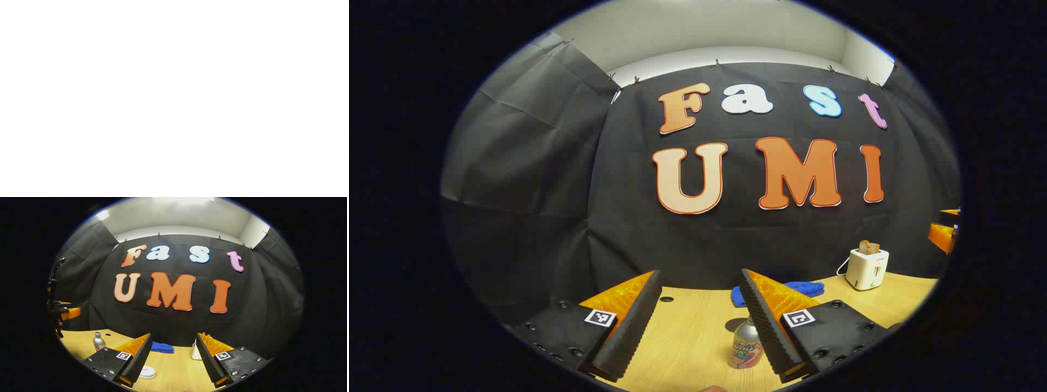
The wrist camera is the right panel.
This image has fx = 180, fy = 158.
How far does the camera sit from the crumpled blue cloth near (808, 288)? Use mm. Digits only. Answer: 472
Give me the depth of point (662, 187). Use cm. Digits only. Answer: 66.1
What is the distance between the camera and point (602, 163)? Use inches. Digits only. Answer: 28.3
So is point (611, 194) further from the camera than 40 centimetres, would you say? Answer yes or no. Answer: Yes
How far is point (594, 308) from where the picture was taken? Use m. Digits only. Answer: 0.071
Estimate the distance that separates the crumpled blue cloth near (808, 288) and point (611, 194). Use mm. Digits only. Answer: 913
